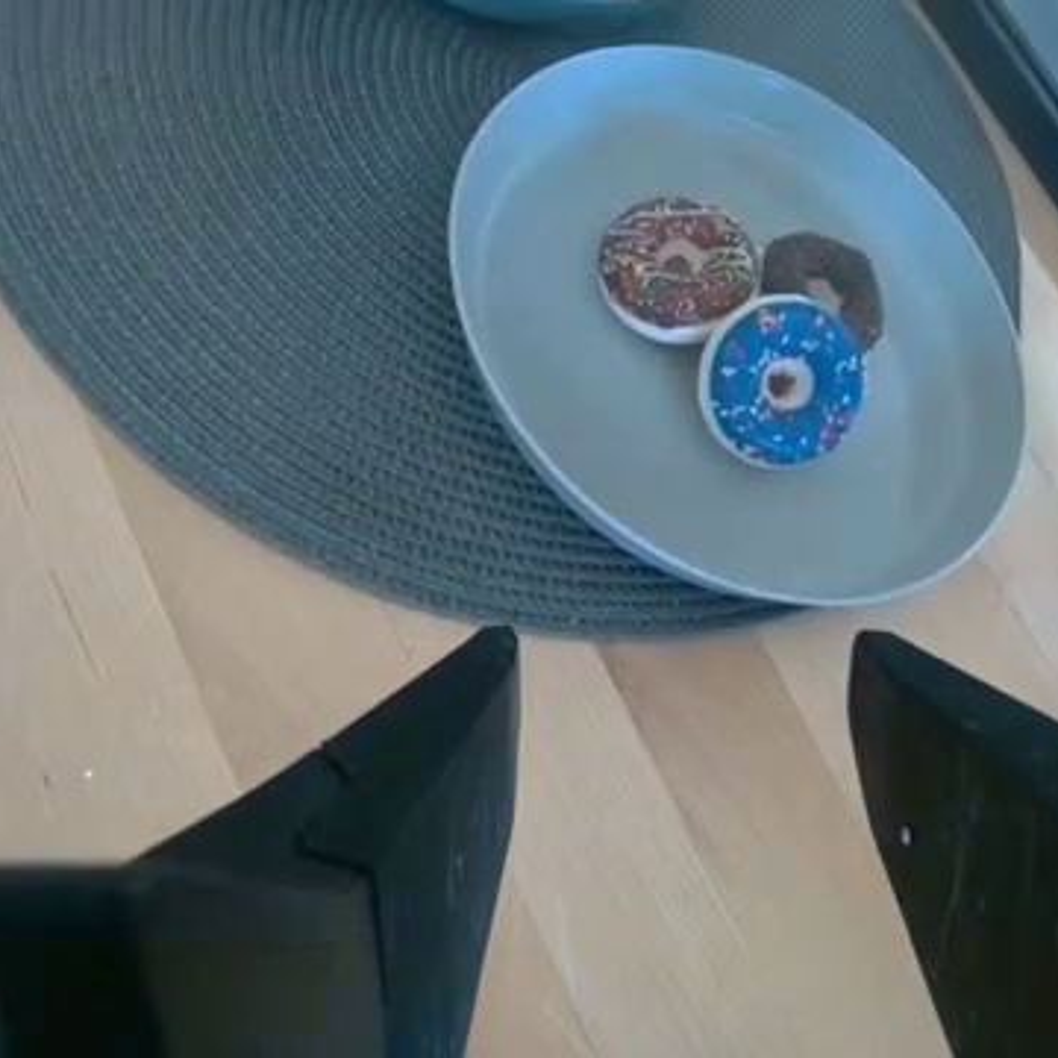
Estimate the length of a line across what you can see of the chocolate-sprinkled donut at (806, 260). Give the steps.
True span ≈ 4.3 cm
Edge pixels: (768, 246), (884, 314)
Span in pixels = √((884 − 768)² + (314 − 246)²) = 134 px
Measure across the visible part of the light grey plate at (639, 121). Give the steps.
True span ≈ 19.2 cm
Edge pixels: (506, 99), (963, 556)
Span in pixels = √((963 − 506)² + (556 − 99)²) = 646 px
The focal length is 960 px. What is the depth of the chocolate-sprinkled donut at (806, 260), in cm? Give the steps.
Depth = focal length × true span / span in pixels = 960 × 4.3 / 134 = 30.8 cm
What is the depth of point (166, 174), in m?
0.26
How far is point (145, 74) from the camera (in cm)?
26.8
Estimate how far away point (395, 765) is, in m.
0.07
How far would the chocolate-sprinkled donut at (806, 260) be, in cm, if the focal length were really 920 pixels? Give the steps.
Depth = focal length × true span / span in pixels = 920 × 4.3 / 134 = 29.5 cm
